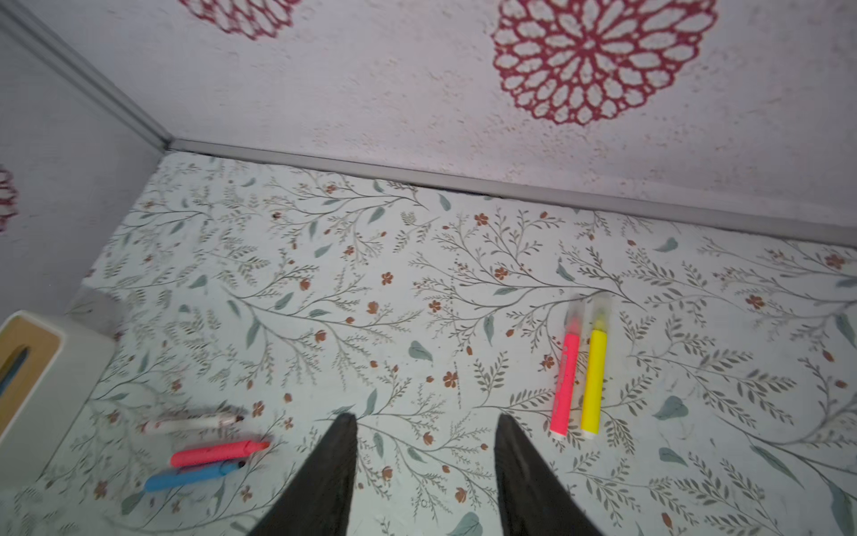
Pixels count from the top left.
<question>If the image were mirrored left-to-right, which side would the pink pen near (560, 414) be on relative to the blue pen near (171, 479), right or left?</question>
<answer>left</answer>
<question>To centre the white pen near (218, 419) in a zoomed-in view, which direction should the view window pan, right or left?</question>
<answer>left</answer>
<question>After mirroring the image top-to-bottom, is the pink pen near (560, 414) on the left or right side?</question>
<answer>right</answer>
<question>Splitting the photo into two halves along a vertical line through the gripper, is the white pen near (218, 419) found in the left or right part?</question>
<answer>left</answer>
